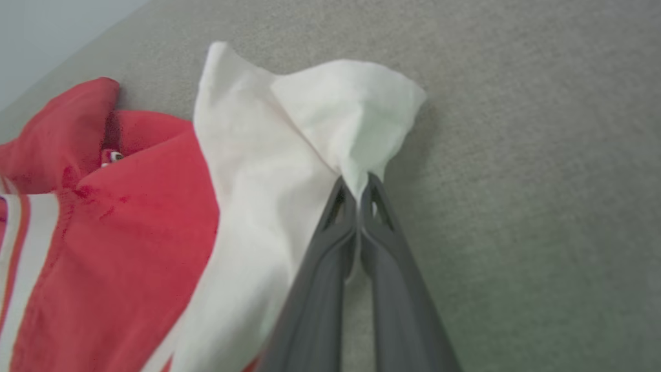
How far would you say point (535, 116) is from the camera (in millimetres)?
121

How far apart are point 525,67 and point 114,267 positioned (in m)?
0.22

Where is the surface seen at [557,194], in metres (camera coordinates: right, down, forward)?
(0.085, 0.003, 0.111)

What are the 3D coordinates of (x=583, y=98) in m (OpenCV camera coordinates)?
(0.101, -0.035, 0.115)

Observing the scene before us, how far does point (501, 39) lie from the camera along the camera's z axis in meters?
0.14

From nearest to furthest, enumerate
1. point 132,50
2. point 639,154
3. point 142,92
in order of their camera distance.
point 639,154 < point 142,92 < point 132,50

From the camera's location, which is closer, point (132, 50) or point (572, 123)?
point (572, 123)

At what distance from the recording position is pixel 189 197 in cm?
16.9

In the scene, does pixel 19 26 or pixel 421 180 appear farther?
pixel 19 26

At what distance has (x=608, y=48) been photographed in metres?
0.12

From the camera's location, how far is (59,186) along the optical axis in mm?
198

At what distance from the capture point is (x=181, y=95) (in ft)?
0.73

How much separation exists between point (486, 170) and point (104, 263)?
19.1 cm

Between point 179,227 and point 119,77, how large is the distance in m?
0.19

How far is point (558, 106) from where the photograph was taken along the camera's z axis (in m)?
0.12

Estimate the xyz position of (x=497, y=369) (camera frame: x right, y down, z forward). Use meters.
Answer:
(0.058, 0.064, 0.108)

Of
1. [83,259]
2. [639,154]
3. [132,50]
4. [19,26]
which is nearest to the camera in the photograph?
[639,154]

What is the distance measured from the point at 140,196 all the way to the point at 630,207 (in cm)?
22.3

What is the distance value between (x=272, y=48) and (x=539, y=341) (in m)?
0.20

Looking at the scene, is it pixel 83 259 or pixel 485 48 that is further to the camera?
pixel 83 259

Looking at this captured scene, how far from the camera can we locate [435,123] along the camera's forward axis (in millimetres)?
138

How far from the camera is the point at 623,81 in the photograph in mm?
110

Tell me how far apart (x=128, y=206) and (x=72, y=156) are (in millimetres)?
57
